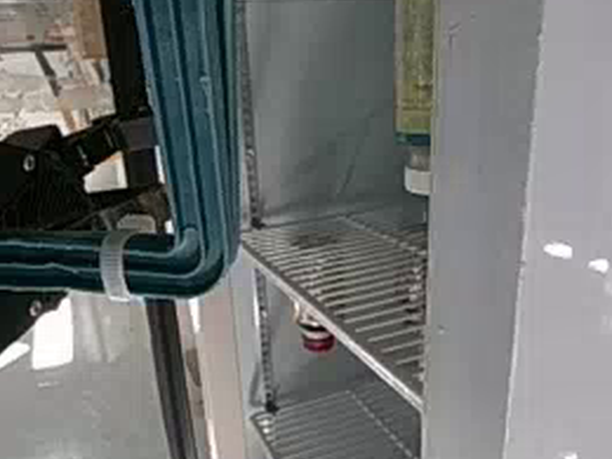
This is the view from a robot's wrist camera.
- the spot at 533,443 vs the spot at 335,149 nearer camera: the spot at 533,443
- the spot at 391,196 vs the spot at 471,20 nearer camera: the spot at 471,20
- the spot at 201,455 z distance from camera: 74.7 centimetres
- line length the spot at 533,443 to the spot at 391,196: 59.5 centimetres
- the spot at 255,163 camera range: 65.2 centimetres
